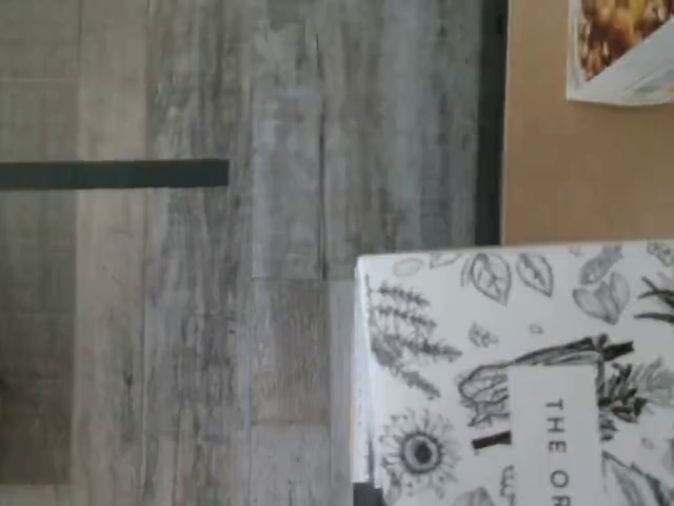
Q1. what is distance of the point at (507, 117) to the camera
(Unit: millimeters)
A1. 356 millimeters

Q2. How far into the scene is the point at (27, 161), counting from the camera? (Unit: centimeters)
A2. 43.3 centimeters

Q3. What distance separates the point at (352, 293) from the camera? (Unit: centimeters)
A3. 42.7 centimeters

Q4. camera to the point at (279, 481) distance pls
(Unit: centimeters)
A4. 42.5 centimeters

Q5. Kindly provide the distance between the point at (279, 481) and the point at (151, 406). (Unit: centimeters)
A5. 9.9 centimeters

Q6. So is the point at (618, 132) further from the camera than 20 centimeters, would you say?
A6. yes

